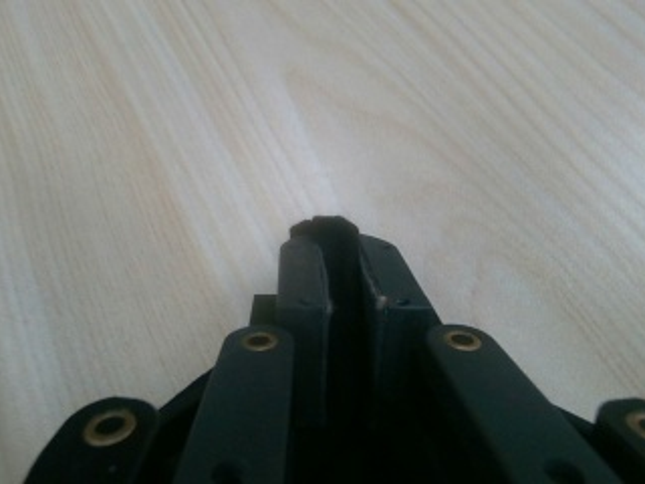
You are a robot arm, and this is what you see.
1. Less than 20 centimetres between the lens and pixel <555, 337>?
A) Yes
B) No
A
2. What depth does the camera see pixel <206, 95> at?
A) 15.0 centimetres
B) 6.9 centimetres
A
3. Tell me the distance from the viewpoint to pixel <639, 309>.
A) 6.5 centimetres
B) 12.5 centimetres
B
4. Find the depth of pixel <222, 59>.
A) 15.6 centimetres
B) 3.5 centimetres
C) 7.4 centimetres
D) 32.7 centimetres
A
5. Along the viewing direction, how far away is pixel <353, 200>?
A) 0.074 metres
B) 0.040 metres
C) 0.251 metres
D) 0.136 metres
D
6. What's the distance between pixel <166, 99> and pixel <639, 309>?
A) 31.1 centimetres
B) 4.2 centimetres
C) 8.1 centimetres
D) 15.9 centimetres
D
